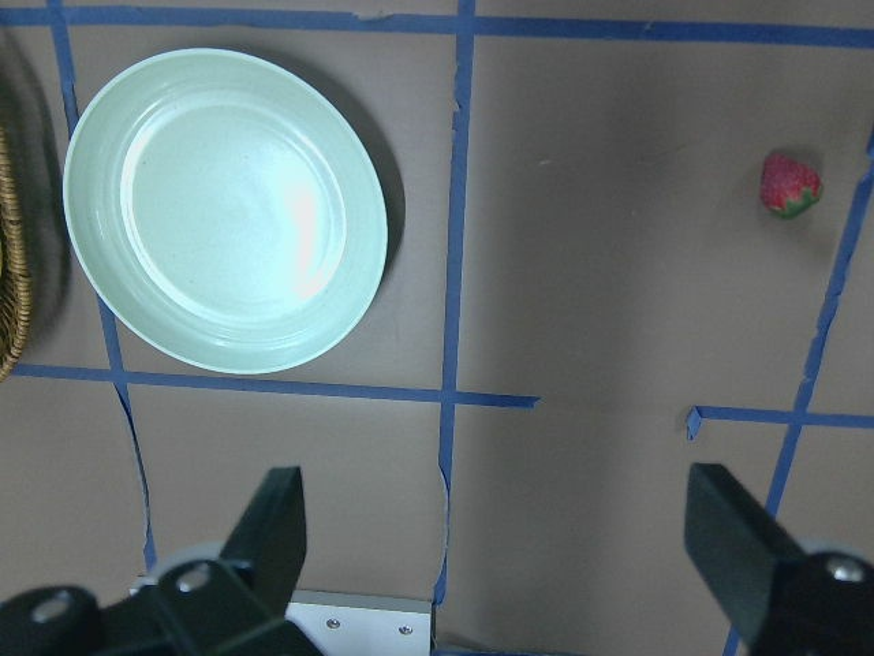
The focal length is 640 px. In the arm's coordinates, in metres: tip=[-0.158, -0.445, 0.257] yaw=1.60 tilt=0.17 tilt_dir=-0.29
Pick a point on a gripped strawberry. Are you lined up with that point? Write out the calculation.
Gripped strawberry: at (790, 190)
Going straight down, the gripper lands at: (496, 238)
Error right in the image ≈ 0.160 m
Error up in the image ≈ 0.033 m
Image right, in the arm's axes = (cos(yaw), sin(yaw)) = (cos(1.60), sin(1.60)) = (-0.029, 1.000)
Image up, in the arm's axes = (-sin(yaw), cos(yaw)) = (-1.000, -0.029)
Move = error right * image right + error up * image up = 0.160 * (-0.029, 1.000) + 0.033 * (-1.000, -0.029) = (-0.038, 0.159) m
Target = tip + move = (-0.158, -0.445) + (-0.038, 0.159) = (-0.196, -0.286) m
Distance to move = sqrt((-0.038)^2 + 0.159^2) = 0.163 m
Lined up (within 0.02 m)? 0.163 >= 0.02, so no
